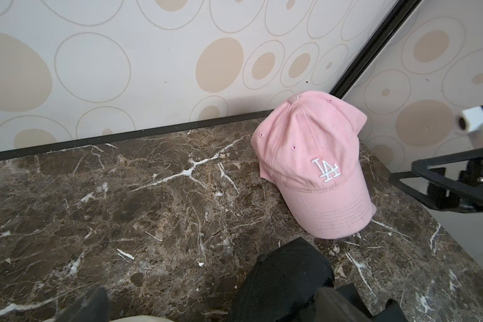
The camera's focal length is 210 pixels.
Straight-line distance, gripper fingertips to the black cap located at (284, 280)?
Distance is 185 mm.
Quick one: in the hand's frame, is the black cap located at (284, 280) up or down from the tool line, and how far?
You'd move 124 mm down.
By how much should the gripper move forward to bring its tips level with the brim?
218 mm in the pointing direction.
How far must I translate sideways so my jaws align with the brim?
It's 196 mm to the right.
